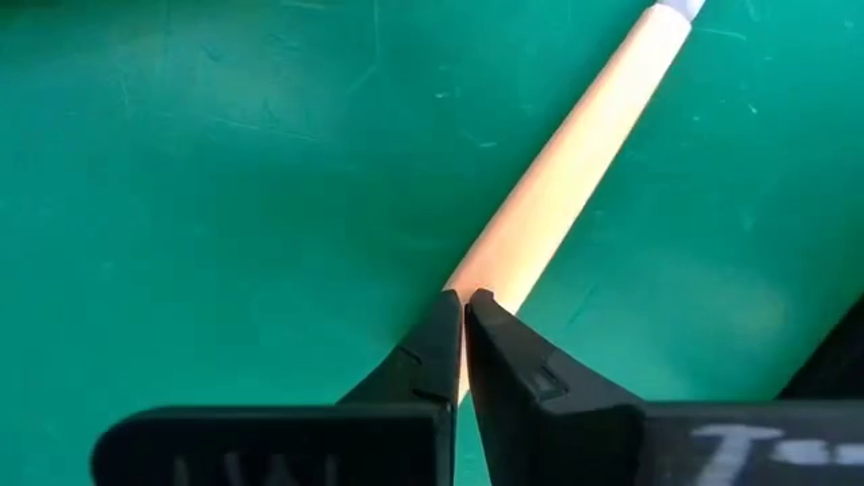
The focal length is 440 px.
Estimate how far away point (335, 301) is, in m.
0.12
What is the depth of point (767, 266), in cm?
12.1
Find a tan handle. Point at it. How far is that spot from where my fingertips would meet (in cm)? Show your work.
Where the fingertips would meet: at (473, 315), depth ≈ 10.9 cm
Tan handle: at (510, 251), depth ≈ 11.5 cm
Ahead = object depth - fingertip depth = 11.5 - 10.9 = 0.6 cm
Right of the fingertips ≈ 1.0 cm
Down from the fingertips ≈ -1.6 cm
Distance = sqrt(ahead^2 + right^2 + down^2) = sqrt(0.6^2 + 1.0^2 + (-1.6)^2) = 2.0 cm
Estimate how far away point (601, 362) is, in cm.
13.4
